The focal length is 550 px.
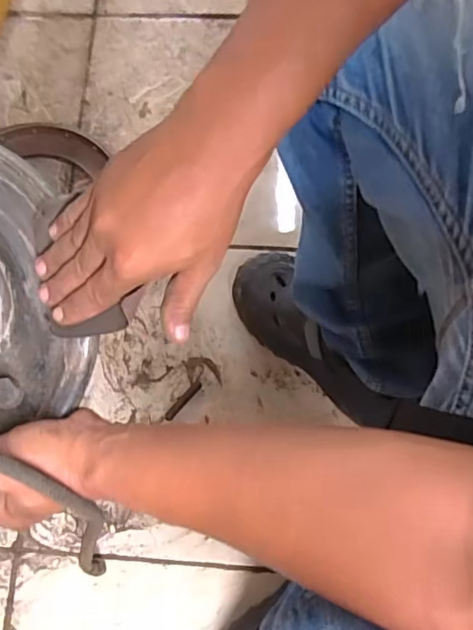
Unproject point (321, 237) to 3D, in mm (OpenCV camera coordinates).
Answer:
(70, -65, 528)

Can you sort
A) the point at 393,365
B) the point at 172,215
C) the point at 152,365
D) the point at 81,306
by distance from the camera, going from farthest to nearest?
the point at 152,365
the point at 393,365
the point at 81,306
the point at 172,215

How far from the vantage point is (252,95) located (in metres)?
0.282

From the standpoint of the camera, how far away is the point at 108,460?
0.311 meters

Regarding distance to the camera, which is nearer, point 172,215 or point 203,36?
point 172,215

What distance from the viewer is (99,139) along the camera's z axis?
2.637 feet

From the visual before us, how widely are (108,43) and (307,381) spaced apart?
0.609 metres

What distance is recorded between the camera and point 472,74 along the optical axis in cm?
39.1

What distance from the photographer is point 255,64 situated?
0.281 m

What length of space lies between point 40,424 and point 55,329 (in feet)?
0.218

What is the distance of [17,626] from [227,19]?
2.958ft

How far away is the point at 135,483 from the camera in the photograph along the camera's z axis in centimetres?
29.9

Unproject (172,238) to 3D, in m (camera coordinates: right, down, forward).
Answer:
(-0.038, -0.039, 0.304)

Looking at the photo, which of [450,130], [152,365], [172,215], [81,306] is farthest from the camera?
[152,365]

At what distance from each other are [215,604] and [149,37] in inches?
32.47

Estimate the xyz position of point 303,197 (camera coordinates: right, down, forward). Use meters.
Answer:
(0.053, -0.100, 0.523)

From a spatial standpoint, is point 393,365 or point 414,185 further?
point 393,365

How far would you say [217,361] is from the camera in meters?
0.682

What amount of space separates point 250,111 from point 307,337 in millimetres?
349

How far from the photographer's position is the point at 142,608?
55.6cm

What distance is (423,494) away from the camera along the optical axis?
9.22 inches

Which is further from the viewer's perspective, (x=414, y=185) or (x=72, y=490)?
(x=414, y=185)

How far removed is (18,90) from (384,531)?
820 mm
